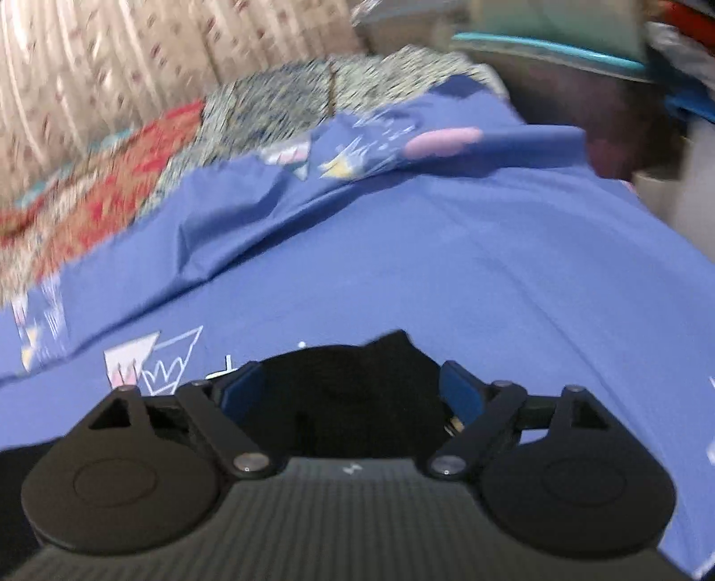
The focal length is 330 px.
Need depth of the surface at (378, 235) from the camera. Give it in mm.
Answer:
In camera coordinates, the surface at (378, 235) has a depth of 286 mm.
How far does the camera sit from the surface at (504, 174) (mm)?
Answer:
The distance from the camera to the surface at (504, 174) comes out to 288 mm.
Please tell me whether the surface at (328, 113) or the surface at (184, 301) is farther from the camera.
Answer:
Between the surface at (328, 113) and the surface at (184, 301), the object deeper in the scene is the surface at (328, 113).
Can you tell me which is farther away, the surface at (439, 35) or the surface at (371, 241)?
Answer:
Depth comparison of the surface at (439, 35) and the surface at (371, 241): the farther is the surface at (439, 35).
The surface at (437, 126) is how far from the camera (mm)?
Answer:
The surface at (437, 126) has a depth from the camera of 316 mm.
How far would I have to move to get from the surface at (371, 241) to the surface at (504, 174) in a straight line (mm)?
Answer:
The surface at (371, 241) and the surface at (504, 174) sit about 153 mm from each other.
